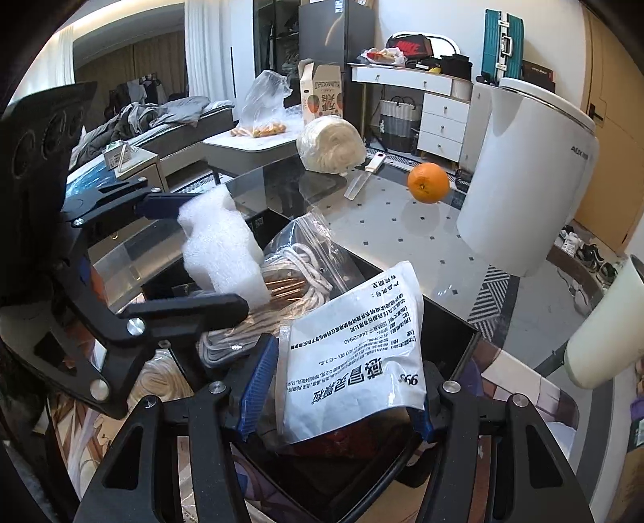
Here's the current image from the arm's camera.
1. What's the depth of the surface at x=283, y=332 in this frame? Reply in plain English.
Its depth is about 0.127 metres.
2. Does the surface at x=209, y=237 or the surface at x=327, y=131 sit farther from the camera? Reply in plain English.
Farther: the surface at x=327, y=131
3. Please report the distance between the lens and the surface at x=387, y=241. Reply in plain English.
0.286 metres, roughly.
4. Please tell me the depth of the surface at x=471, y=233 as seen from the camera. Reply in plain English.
It's 0.283 metres away.
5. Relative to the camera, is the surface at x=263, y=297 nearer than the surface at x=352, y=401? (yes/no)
no
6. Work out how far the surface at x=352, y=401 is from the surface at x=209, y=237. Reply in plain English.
My estimate is 0.098 metres.
